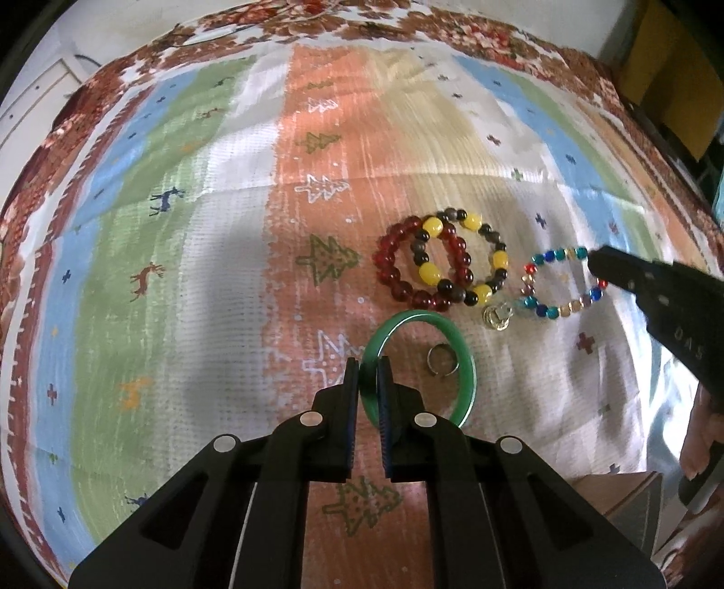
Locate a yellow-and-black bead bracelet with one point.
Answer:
[498, 261]

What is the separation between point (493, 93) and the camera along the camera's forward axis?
324mm

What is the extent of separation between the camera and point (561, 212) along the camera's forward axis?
223mm

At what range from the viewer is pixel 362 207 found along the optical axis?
0.202 meters

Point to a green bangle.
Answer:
[472,372]

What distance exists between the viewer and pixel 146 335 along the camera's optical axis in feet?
0.471

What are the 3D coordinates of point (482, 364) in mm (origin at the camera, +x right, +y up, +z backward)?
(72, -41, -160)

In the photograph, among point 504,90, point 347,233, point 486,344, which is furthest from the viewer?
point 504,90

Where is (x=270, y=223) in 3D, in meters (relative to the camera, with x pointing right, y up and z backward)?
(-0.070, 0.055, -0.188)

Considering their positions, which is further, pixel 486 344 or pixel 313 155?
pixel 313 155

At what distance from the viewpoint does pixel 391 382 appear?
0.099 meters

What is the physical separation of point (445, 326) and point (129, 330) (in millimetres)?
211

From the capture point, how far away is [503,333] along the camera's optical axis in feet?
0.559

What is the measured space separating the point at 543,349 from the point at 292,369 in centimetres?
16.8

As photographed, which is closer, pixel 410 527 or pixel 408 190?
pixel 410 527

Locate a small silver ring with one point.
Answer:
(441, 360)

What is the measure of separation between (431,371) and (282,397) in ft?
0.283

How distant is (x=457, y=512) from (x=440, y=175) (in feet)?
0.789

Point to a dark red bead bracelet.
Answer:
(394, 272)

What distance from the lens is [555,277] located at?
19.2cm

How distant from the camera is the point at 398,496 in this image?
0.125 m

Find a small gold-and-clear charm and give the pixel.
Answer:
(497, 317)

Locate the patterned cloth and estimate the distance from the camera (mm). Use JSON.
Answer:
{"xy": [181, 272], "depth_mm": 164}
